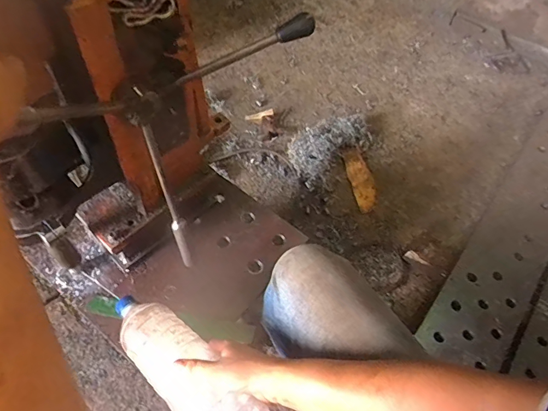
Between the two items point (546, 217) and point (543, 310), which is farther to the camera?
point (546, 217)

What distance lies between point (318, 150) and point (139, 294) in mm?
830

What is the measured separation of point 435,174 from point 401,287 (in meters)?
0.480

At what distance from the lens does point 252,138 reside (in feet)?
4.959

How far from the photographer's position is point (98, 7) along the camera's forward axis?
42.2 centimetres

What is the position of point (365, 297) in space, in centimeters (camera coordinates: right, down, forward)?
(13.0, 13.1, 59.3)

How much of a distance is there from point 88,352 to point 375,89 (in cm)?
140.7

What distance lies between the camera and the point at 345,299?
580mm

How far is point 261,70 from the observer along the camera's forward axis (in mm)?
1728

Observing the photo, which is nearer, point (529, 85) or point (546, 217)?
point (546, 217)

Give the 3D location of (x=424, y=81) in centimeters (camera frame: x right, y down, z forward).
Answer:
(63.3, -52.5, 174.8)

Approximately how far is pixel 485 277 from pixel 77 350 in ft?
3.615

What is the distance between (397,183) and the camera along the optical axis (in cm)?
144.3

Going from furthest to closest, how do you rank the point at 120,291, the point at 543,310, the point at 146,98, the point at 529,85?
1. the point at 529,85
2. the point at 543,310
3. the point at 120,291
4. the point at 146,98

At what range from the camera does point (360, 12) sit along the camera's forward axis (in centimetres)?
203.9

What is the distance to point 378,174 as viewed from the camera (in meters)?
1.443

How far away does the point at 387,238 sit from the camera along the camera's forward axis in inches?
51.55

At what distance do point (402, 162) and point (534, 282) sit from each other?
58.2 centimetres

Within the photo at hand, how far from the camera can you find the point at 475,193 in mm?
1428

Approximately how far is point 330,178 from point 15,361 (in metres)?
1.251

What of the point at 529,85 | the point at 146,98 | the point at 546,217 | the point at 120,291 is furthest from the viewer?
the point at 529,85

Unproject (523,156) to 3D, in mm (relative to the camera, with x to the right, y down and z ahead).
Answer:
(879, -172, 1459)
